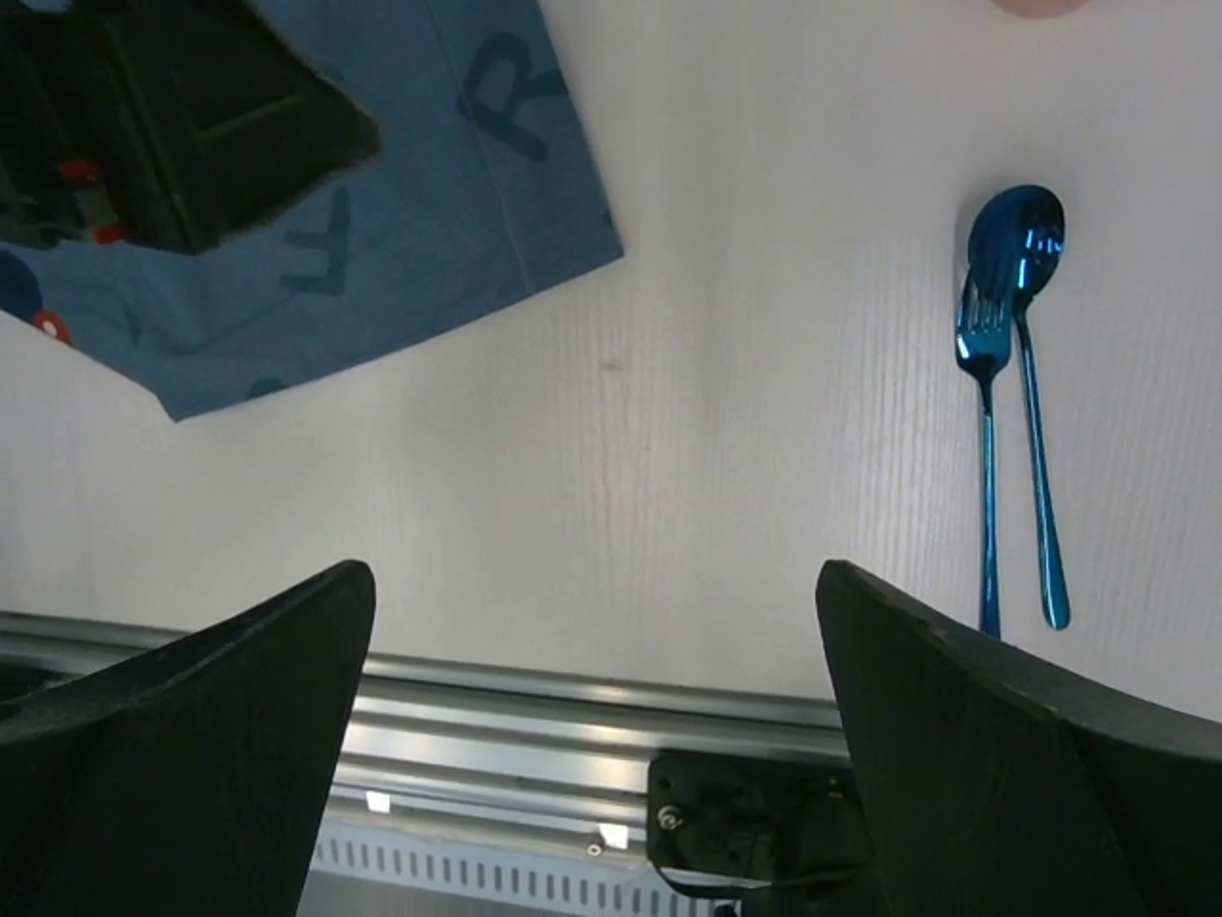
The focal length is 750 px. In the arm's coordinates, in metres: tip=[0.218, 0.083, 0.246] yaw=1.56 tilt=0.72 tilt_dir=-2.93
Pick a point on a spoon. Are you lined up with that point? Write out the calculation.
Spoon: pixel (1016, 243)
Spot straight below the gripper: (686, 426)
Offset right in the image ~ 0.140 m
Offset up in the image ~ 0.086 m
Image right, in the arm's axes = (cos(yaw), sin(yaw)) = (cos(1.56), sin(1.56)) = (0.011, 1.000)
Image up, in the arm's axes = (-sin(yaw), cos(yaw)) = (-1.000, 0.011)
Move = offset right * image right + offset up * image up = 0.140 * (0.011, 1.000) + 0.086 * (-1.000, 0.011) = (-0.084, 0.141) m
New position = tip + move = (0.218, 0.083) + (-0.084, 0.141) = (0.134, 0.224) m
Distance to move = sqrt((-0.084)**2 + 0.141**2) = 0.164 m
Lined up (within 0.02 m)? 0.164 >= 0.02, so no
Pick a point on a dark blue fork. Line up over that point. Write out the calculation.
Dark blue fork: pixel (982, 323)
Spot straight below the gripper: (686, 426)
Offset right in the image ~ 0.133 m
Offset up in the image ~ 0.052 m
Image right, in the arm's axes = (cos(yaw), sin(yaw)) = (cos(1.56), sin(1.56)) = (0.011, 1.000)
Image up, in the arm's axes = (-sin(yaw), cos(yaw)) = (-1.000, 0.011)
Move = offset right * image right + offset up * image up = 0.133 * (0.011, 1.000) + 0.052 * (-1.000, 0.011) = (-0.051, 0.134) m
New position = tip + move = (0.218, 0.083) + (-0.051, 0.134) = (0.167, 0.217) m
Distance to move = sqrt((-0.051)**2 + 0.134**2) = 0.143 m
Lined up before moving (within 0.02 m)? 0.143 >= 0.02, so no
